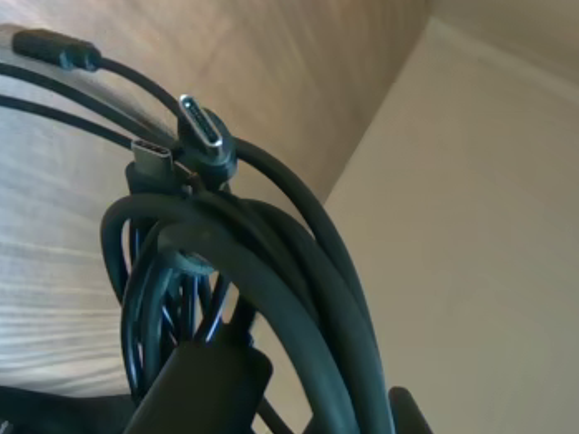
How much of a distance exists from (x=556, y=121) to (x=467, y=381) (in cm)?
43.5

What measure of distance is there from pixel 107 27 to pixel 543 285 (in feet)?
2.268

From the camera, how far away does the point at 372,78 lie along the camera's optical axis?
0.789m

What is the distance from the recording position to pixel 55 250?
1.352ft

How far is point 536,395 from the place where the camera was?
0.753 metres

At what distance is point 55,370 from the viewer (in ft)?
1.599

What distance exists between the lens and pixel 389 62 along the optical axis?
815mm

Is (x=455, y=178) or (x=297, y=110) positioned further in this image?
(x=455, y=178)

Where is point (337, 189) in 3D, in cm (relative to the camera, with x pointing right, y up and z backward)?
(8.3, 4.6, -90.9)

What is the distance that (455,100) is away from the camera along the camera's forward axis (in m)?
0.868

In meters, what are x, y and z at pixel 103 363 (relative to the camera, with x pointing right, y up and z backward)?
(-0.175, -0.141, -0.547)

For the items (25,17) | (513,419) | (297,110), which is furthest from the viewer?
(513,419)

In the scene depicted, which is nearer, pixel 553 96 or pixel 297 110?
pixel 297 110

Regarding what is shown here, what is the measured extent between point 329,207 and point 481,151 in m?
0.269

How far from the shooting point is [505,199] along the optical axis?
0.816 metres

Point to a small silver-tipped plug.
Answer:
(208, 130)

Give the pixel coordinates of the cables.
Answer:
(257, 274)

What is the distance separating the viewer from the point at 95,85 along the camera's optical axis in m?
0.360

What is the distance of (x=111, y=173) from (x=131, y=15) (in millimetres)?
117
